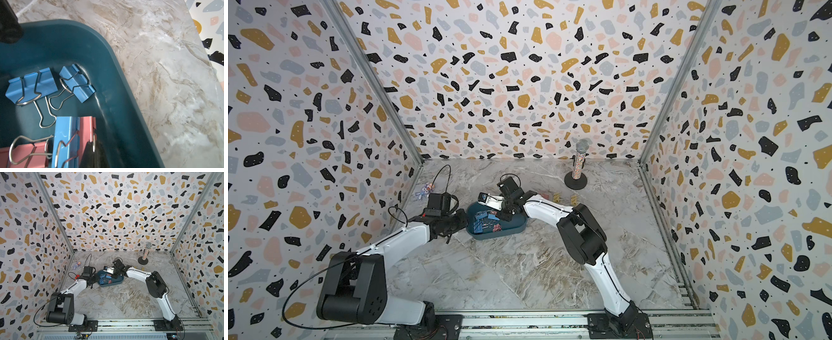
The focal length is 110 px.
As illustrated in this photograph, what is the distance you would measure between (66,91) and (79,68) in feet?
0.124

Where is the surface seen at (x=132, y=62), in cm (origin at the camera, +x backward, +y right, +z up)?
(-21.1, 3.6, 3.8)

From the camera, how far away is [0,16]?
0.059m

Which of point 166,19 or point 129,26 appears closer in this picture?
point 129,26

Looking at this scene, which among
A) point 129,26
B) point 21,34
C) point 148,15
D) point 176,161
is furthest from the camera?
point 148,15

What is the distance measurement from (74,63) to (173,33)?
0.255m

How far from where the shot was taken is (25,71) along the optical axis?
123 mm

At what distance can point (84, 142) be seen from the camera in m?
0.095

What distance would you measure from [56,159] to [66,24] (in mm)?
117

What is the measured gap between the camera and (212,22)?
33.6cm

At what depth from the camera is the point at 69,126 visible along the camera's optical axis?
0.294 feet

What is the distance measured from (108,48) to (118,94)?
0.160 feet

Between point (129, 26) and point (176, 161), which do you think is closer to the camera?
point (176, 161)

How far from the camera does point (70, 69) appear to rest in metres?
0.137

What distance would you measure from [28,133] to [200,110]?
314 millimetres

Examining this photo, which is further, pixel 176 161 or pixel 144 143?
pixel 176 161

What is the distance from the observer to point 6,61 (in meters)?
0.100

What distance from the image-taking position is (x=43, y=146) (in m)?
0.107

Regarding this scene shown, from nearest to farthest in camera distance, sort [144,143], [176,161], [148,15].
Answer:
[144,143], [176,161], [148,15]

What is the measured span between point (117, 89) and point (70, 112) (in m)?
0.073

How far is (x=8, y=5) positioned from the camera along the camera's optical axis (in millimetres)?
61

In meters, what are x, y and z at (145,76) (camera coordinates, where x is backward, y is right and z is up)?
(-0.215, 0.061, 0.014)

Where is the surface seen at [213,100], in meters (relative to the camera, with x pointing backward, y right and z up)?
(-0.279, 0.224, -0.035)
